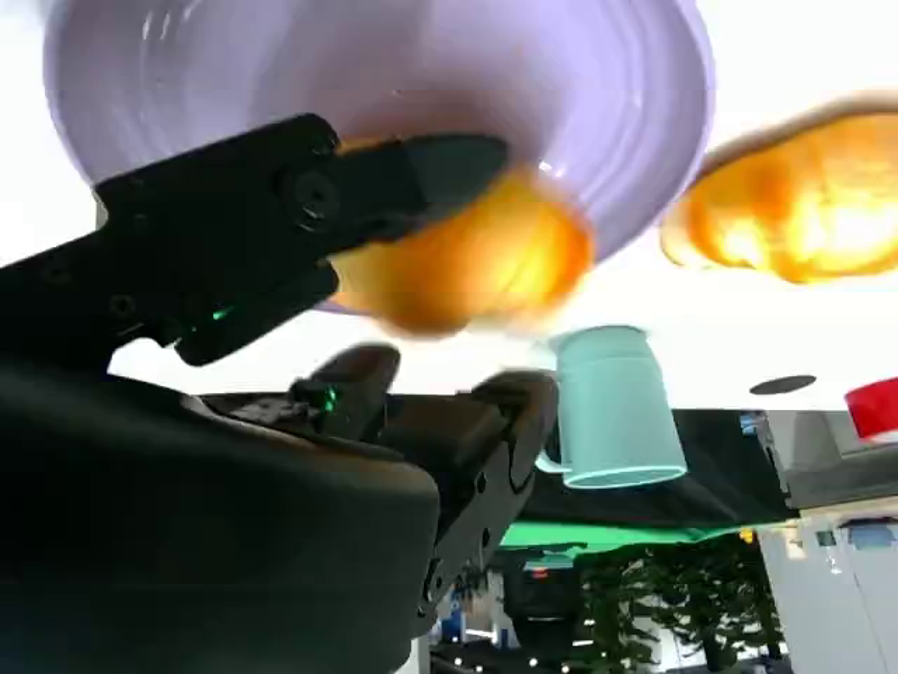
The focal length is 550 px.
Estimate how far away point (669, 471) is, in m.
0.349
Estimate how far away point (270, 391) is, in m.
0.444
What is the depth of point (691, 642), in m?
3.906
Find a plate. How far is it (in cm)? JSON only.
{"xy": [597, 87], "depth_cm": 17.6}
